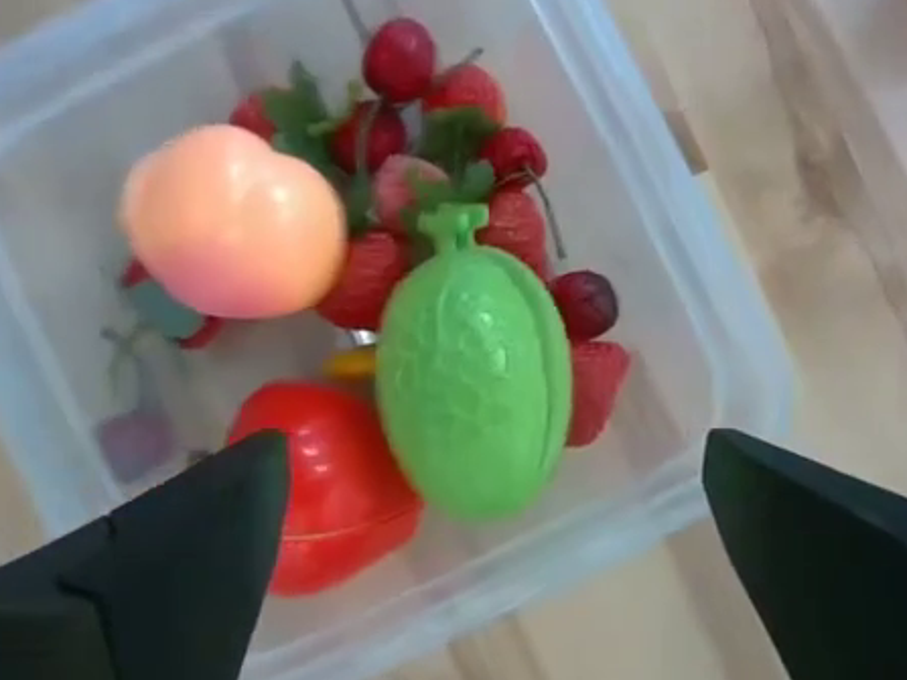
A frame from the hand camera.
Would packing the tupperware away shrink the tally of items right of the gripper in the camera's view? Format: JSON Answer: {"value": "no"}
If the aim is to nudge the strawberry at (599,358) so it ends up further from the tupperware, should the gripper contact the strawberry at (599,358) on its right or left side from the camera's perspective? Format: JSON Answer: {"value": "left"}
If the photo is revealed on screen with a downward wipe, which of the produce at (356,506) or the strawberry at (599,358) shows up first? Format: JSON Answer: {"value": "the strawberry"}
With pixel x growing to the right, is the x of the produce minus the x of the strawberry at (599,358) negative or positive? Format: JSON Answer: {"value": "negative"}
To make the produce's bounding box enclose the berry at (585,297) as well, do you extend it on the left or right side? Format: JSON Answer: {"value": "right"}
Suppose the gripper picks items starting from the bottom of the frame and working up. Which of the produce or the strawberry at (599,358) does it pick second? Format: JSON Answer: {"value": "the strawberry"}
